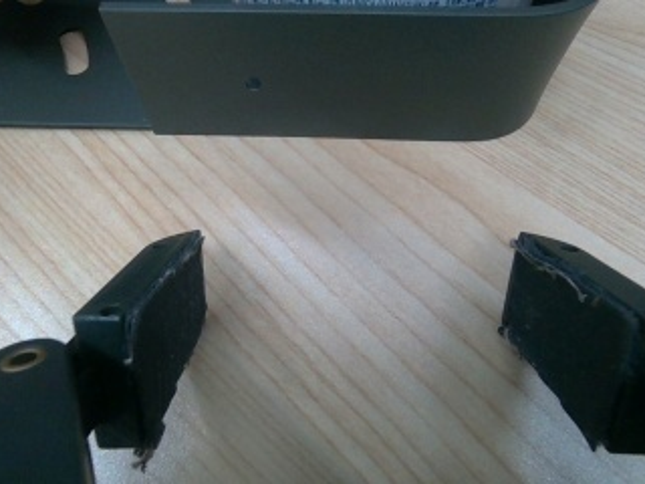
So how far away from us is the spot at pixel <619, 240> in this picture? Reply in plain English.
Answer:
The camera is separated from the spot at pixel <619, 240> by 116 millimeters.
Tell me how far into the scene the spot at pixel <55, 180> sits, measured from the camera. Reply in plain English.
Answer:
In this image, the depth of the spot at pixel <55, 180> is roughly 123 millimeters.
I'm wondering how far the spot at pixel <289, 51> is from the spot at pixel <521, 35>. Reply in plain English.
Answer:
The estimated distance from the spot at pixel <289, 51> to the spot at pixel <521, 35> is 54 millimeters.
